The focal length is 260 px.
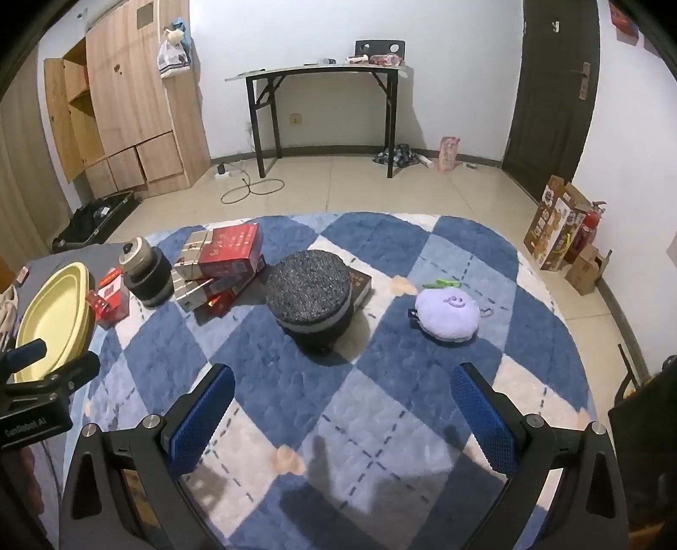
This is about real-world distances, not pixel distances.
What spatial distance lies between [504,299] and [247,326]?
0.30 metres

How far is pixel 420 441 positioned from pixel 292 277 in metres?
0.18

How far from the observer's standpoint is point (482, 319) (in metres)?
0.25

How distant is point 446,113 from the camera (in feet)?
5.27

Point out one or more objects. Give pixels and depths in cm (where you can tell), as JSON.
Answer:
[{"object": "black cylinder", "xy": [311, 296], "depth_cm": 20.6}, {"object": "purple plush toy", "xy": [448, 313], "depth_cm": 23.0}, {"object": "tray", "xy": [52, 313]}, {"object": "flat dark box", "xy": [360, 283], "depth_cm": 27.2}]

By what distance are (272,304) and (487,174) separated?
84.56 inches

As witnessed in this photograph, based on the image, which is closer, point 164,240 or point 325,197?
point 164,240

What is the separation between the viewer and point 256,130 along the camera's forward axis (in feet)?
4.69

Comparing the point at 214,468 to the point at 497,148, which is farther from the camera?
the point at 497,148

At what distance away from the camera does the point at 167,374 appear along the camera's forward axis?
245mm

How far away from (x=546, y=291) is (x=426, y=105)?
6.160ft

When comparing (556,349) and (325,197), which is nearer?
(556,349)

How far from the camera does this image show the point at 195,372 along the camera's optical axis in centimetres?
24.3

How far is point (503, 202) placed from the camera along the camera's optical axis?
145.8 centimetres

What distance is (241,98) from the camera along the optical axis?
1554 millimetres

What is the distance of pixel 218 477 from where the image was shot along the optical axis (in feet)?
0.54

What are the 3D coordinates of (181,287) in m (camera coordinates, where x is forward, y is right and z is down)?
(0.260, -0.178, 0.012)

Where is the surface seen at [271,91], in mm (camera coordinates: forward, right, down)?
(1470, -469, -1291)
